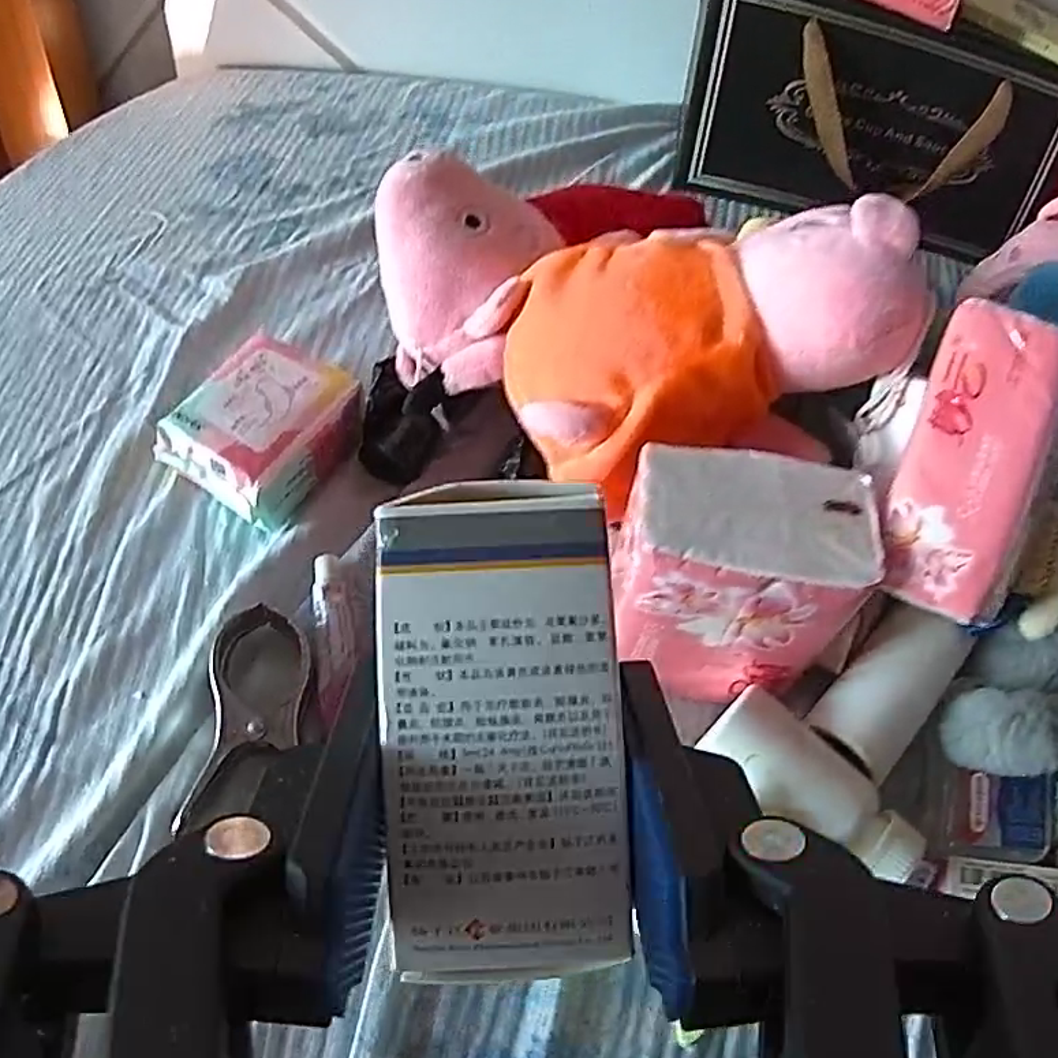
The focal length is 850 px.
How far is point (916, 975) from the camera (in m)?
0.063
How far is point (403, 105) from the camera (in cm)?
66.3
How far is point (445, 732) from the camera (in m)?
0.100
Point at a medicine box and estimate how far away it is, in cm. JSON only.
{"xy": [500, 733], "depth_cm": 9.9}
